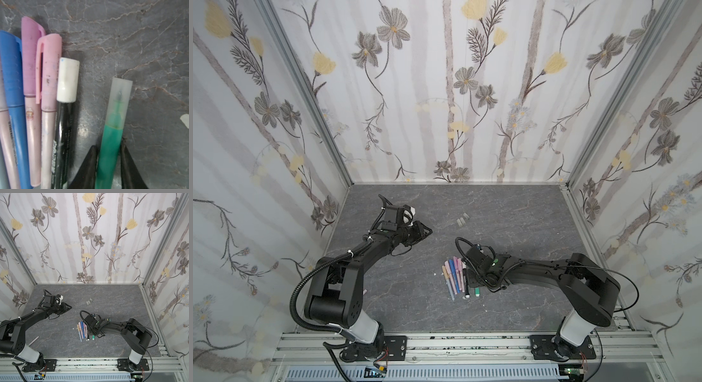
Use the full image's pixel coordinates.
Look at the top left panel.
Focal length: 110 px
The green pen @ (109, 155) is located 11 mm from the end effector's fingertips.
